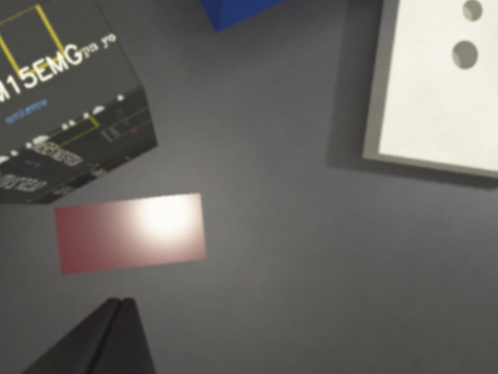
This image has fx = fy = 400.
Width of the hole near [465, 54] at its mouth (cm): 1.4 cm
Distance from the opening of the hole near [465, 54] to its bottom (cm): 1.2 cm
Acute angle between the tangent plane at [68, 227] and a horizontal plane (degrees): 0 degrees
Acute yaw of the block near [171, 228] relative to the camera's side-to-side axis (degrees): 6 degrees
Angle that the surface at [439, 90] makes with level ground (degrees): 0 degrees
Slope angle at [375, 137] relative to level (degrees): 88 degrees
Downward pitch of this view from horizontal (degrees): 79 degrees
